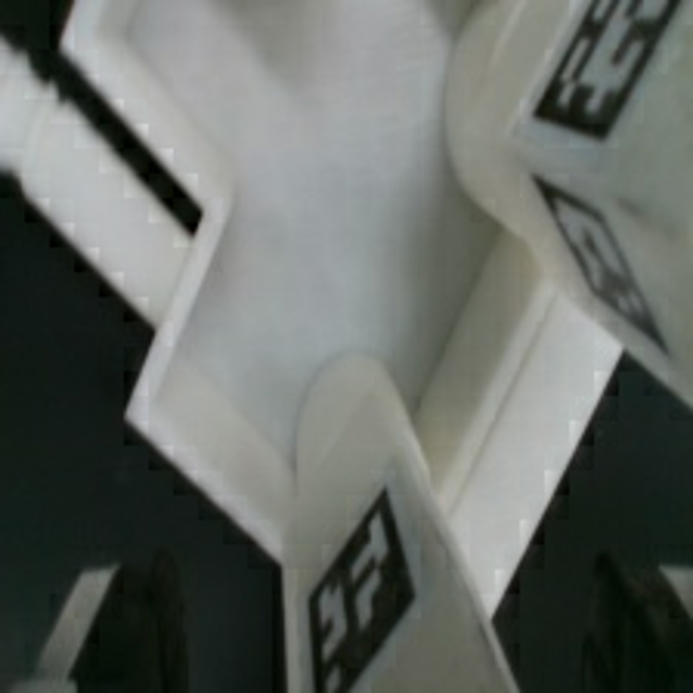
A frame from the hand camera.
1. Is it more than 5 centimeters from the camera to the surface at (338, 576)? Return a boolean.
True
2. Is it more than 5 centimeters from the camera to the surface at (283, 75)? Return a boolean.
True
3. Is it more than 20 centimeters from the camera to the surface at (159, 453)? Return a boolean.
False
4. Is it more than 4 centimeters from the camera to the surface at (598, 236)? Return a boolean.
True
5. Is it more than 24 centimeters from the camera to the surface at (211, 428)? Return a boolean.
False
6. Is it more than 20 centimeters from the camera to the surface at (326, 255)? Return a boolean.
False
7. Is the surface at (645, 549) more distant from the camera than 8 centimeters? Return a boolean.
True
8. Measure the straight-line distance from the surface at (211, 428) to the surface at (326, 255).
The distance is about 4.0 centimeters.
